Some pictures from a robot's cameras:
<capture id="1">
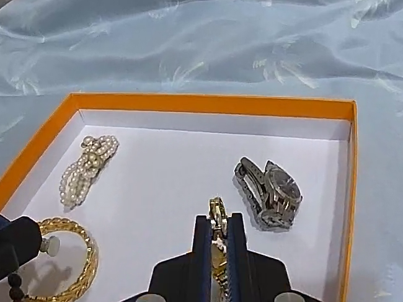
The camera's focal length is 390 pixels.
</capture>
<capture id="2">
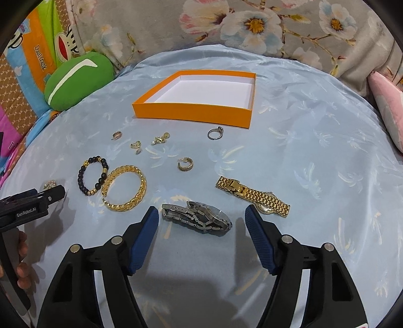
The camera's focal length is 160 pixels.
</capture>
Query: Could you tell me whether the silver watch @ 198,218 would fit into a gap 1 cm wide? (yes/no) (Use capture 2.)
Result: No
